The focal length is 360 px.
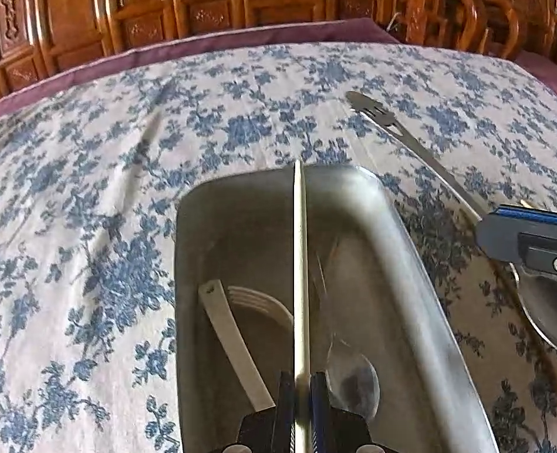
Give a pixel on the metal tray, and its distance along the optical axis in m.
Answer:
(427,329), 0.166 m

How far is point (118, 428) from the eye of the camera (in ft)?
0.54

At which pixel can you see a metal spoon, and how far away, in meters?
(354,382), 0.181 meters

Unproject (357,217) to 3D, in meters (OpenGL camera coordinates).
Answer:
(0.054, 0.007, -0.247)

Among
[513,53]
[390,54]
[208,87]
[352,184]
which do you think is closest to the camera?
[352,184]

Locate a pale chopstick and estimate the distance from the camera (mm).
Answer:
(301, 270), 148 mm

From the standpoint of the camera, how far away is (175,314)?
15.3cm

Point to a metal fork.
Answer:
(398, 129)

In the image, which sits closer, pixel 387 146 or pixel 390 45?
pixel 387 146

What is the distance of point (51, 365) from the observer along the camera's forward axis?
0.633 feet

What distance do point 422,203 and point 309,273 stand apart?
0.12m

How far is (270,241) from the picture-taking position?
25.1cm

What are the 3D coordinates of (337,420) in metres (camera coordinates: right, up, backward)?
(0.015, -0.051, -0.084)

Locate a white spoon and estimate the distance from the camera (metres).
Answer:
(233,341), 0.177 metres

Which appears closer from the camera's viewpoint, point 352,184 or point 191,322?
point 191,322

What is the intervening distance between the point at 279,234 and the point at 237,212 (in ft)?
0.12

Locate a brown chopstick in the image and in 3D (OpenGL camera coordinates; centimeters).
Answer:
(556, 382), at (18.1, -9.2, -16.6)

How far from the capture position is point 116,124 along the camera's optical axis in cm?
40.4

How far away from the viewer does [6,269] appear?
0.838 feet

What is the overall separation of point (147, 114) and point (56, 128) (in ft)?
0.50

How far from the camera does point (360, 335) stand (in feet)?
0.66

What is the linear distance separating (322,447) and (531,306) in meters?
0.10

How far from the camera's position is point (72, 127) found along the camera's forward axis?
419mm
